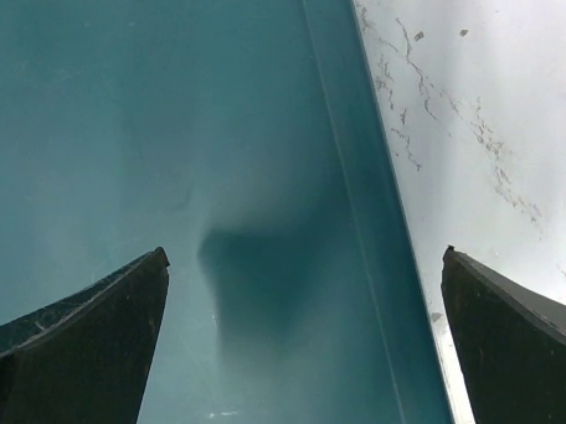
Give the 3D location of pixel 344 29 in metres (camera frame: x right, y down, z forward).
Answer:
(0.019, -0.055, 0.143)

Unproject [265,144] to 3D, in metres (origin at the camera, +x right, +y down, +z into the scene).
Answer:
(-0.006, -0.022, 0.160)

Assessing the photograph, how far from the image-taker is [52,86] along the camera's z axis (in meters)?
0.190

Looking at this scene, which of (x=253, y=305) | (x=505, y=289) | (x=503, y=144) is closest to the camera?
(x=505, y=289)

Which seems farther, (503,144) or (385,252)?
(503,144)

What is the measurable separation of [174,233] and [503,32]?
24.0 centimetres

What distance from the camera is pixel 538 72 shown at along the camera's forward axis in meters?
0.284

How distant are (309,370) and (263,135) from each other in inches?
3.04

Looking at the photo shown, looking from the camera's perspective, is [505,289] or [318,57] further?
[318,57]

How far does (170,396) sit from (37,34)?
0.147 m

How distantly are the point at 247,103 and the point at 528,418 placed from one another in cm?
11.9

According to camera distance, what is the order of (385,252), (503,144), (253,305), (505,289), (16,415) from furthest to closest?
(503,144), (253,305), (385,252), (505,289), (16,415)

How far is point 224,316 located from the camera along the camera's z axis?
167 millimetres

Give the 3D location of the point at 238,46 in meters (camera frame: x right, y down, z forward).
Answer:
(-0.015, -0.056, 0.162)

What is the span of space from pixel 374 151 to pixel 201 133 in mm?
62

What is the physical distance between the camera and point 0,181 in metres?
0.199

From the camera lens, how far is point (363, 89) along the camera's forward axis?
0.142 meters

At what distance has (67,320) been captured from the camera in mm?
96

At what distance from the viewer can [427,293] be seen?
0.307m

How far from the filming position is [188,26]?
170 mm

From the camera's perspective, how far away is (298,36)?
6.03 inches

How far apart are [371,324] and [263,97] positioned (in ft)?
0.264
